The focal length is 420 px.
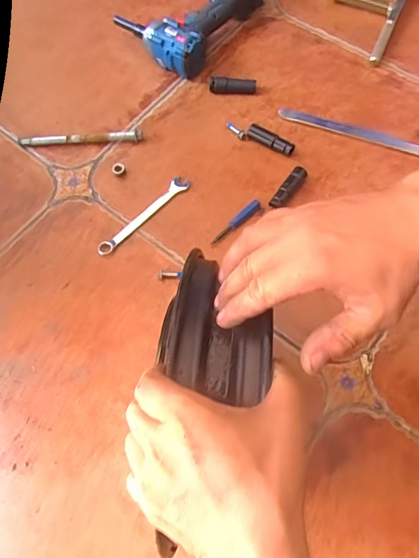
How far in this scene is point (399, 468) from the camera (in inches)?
18.92

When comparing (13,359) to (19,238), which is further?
(19,238)

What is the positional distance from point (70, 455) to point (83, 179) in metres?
0.40

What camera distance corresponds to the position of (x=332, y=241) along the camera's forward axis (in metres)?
0.25

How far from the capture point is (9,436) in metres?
0.51

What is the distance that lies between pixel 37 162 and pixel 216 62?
34.8cm

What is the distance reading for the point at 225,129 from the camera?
0.67 m

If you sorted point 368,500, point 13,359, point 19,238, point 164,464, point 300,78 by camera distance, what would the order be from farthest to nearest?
point 300,78, point 19,238, point 13,359, point 368,500, point 164,464

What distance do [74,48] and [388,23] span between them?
546mm

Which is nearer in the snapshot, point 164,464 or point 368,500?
point 164,464

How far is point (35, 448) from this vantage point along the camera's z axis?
1.663 feet

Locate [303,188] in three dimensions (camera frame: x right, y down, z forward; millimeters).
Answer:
(143, -137, 633)

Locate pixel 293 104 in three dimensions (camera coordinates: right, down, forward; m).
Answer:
(0.138, -0.288, 0.688)

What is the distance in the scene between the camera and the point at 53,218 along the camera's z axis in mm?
623

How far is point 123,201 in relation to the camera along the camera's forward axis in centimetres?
63.0

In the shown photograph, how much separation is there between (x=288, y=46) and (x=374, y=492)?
0.70 metres

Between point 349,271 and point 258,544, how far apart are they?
0.15 m

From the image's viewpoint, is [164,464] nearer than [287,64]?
Yes

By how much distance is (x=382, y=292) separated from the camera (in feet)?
0.81

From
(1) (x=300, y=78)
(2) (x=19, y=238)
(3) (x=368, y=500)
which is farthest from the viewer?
(1) (x=300, y=78)

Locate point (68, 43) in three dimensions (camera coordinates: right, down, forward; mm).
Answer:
(-252, -421, 742)

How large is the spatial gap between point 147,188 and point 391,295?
46.6cm

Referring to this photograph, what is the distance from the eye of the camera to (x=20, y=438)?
0.51 m
